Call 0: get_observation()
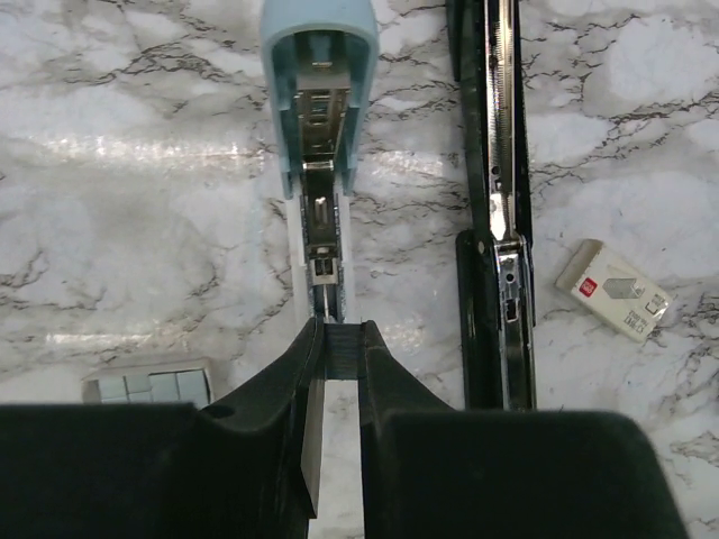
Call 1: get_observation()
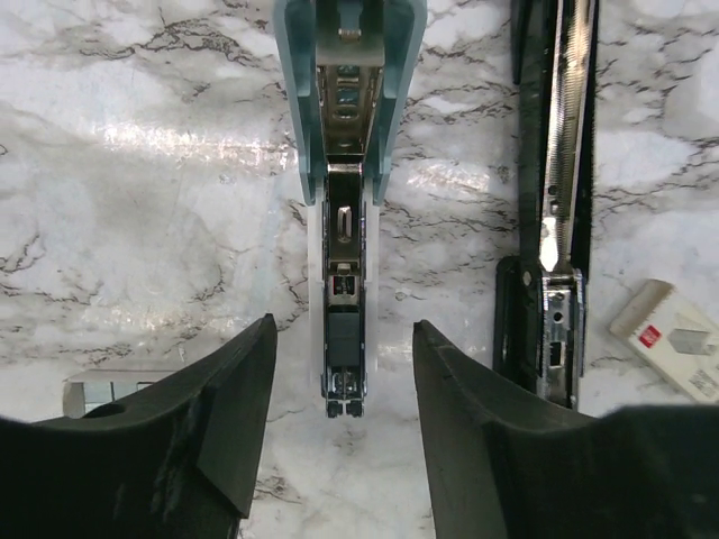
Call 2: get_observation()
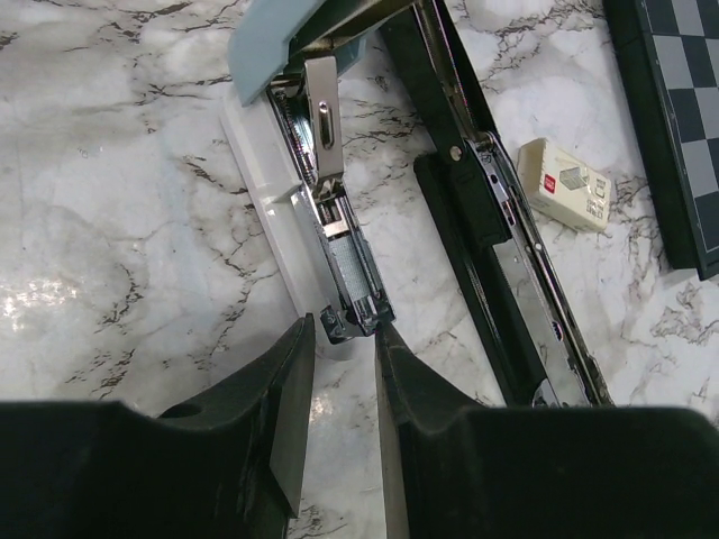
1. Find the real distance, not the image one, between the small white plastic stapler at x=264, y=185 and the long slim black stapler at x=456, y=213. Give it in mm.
87 millimeters.
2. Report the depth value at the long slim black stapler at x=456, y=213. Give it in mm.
193 millimeters.
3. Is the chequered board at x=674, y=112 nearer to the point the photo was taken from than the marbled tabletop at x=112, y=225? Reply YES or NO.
NO.
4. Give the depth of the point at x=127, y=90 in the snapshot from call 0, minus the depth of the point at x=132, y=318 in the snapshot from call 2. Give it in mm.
59 millimeters.
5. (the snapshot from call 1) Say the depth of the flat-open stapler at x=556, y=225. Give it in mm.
172 millimeters.
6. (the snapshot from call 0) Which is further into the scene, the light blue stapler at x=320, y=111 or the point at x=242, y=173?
The point at x=242, y=173.
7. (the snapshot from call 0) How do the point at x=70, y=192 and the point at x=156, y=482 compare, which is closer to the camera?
The point at x=156, y=482.
